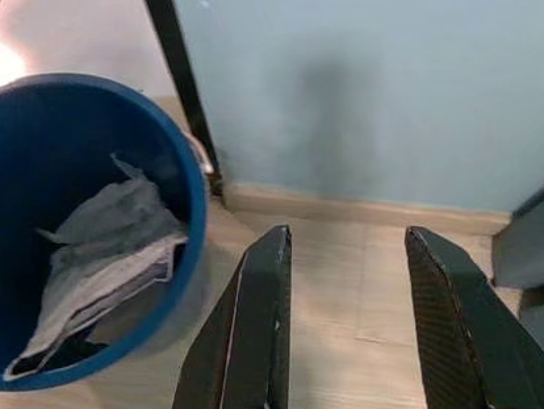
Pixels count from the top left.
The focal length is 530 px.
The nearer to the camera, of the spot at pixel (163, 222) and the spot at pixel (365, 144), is the spot at pixel (365, 144).
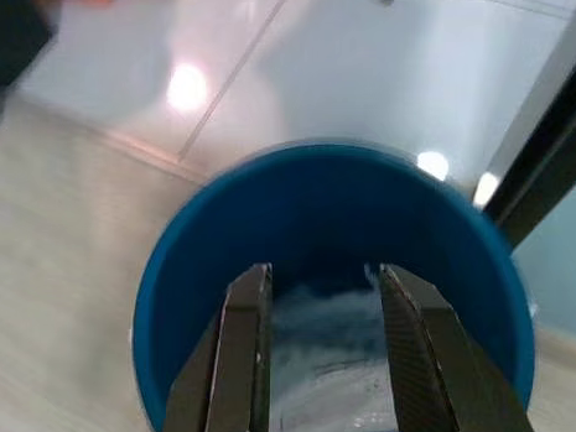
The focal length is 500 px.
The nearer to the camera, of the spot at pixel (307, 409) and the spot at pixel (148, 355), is the spot at pixel (148, 355).
